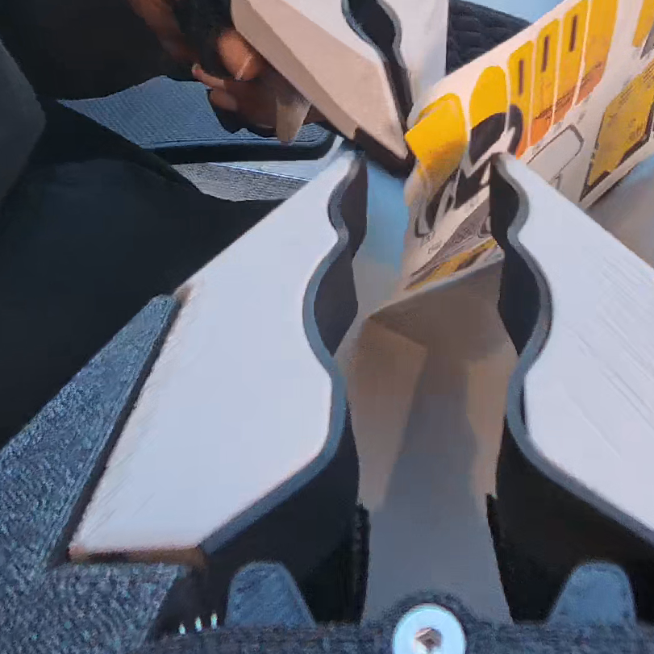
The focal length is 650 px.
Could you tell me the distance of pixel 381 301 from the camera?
0.247 metres

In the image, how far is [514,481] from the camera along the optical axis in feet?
0.249

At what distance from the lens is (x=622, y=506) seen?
66 mm

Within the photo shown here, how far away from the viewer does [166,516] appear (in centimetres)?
7.3

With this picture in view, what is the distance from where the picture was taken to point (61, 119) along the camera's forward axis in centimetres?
32.2

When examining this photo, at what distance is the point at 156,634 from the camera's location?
0.210 feet

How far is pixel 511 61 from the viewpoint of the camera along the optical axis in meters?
0.134

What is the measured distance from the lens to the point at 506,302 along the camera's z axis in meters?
0.112
